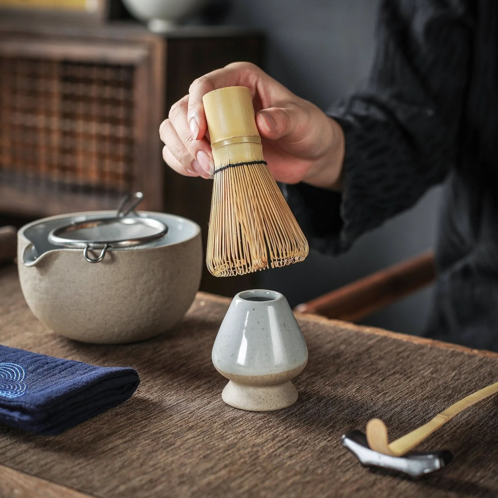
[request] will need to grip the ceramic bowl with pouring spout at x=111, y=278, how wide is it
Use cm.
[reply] 11.6
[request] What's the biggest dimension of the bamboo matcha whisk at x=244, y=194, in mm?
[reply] 106
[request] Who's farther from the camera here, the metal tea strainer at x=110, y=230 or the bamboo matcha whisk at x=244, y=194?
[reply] metal tea strainer
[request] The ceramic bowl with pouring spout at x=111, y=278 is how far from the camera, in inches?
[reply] 26.5
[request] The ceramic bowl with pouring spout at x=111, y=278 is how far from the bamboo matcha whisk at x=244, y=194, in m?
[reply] 0.118
